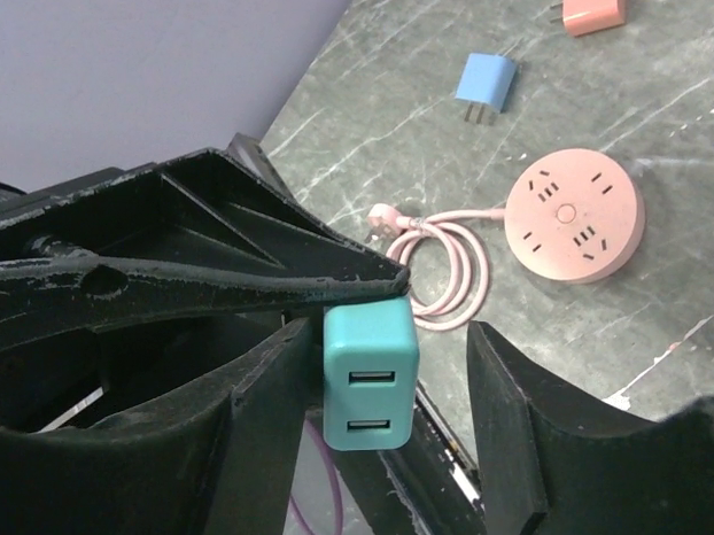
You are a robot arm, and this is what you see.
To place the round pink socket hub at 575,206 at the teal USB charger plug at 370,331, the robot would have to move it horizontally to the left in the image.
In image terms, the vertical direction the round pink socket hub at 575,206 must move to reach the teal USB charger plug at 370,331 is down.
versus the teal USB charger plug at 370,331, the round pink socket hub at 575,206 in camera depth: farther
